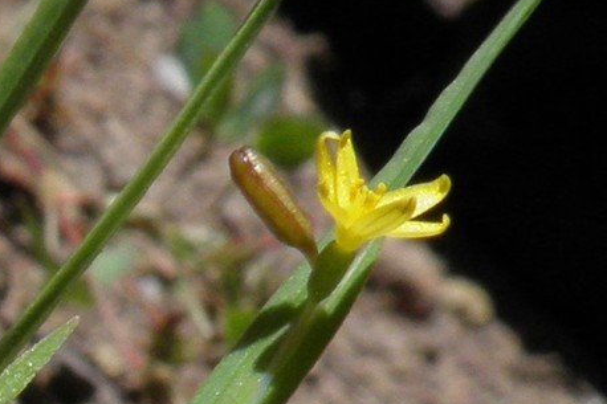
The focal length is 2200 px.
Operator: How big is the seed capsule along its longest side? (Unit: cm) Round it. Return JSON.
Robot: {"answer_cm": 1}
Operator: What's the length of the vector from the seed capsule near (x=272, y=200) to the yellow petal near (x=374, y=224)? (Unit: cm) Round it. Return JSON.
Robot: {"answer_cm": 1}
